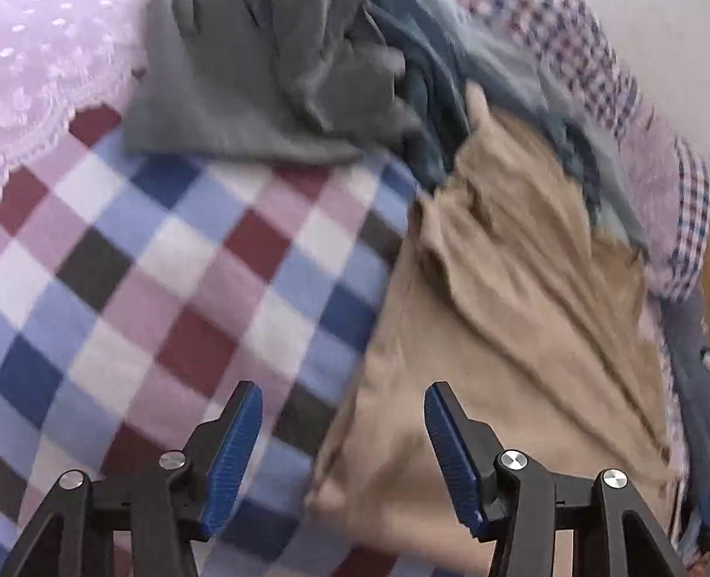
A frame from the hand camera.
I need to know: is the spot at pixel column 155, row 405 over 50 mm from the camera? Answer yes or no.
yes
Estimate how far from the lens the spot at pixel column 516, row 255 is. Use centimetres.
24.2
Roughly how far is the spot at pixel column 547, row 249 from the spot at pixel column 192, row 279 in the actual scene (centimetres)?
29.2
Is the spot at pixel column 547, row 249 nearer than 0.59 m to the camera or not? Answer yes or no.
yes
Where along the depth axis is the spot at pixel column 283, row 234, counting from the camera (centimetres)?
15.0
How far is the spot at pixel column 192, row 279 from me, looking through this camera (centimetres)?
12.3
